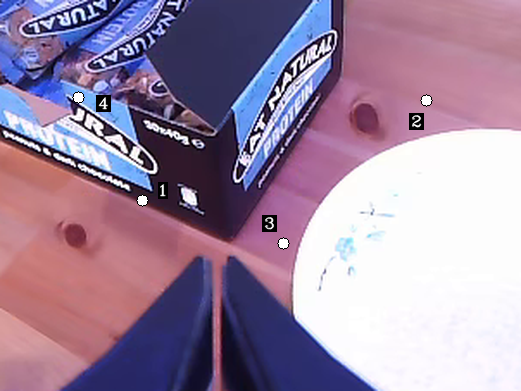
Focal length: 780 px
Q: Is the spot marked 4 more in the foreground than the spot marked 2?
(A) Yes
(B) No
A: (A)
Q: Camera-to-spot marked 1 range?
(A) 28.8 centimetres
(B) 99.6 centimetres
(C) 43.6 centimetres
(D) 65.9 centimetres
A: (C)
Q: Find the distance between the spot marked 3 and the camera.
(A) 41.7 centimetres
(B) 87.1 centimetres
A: (A)
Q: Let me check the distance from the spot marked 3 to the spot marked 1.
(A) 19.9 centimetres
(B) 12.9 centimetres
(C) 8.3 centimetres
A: (C)
